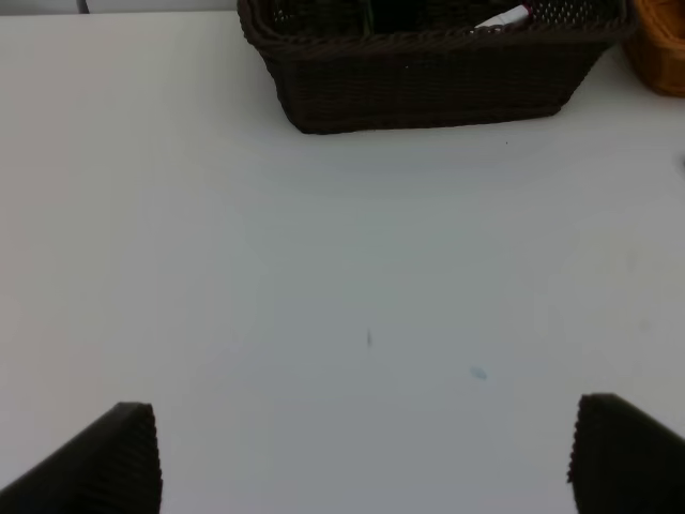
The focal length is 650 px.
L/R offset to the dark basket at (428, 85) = Right by 6.0 cm.
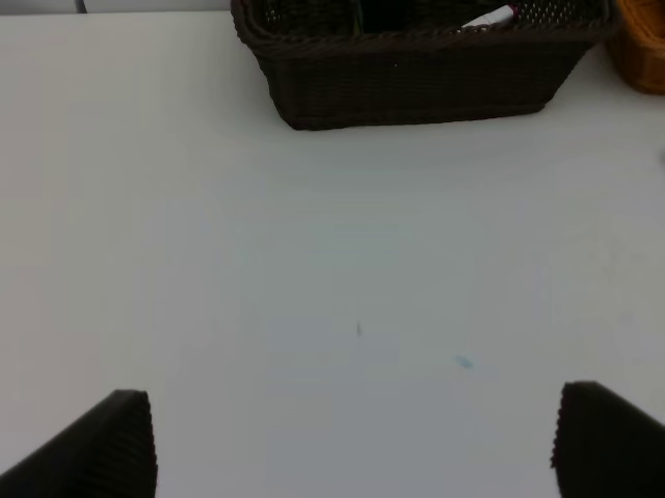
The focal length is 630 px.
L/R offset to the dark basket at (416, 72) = Right by 5.8 cm.
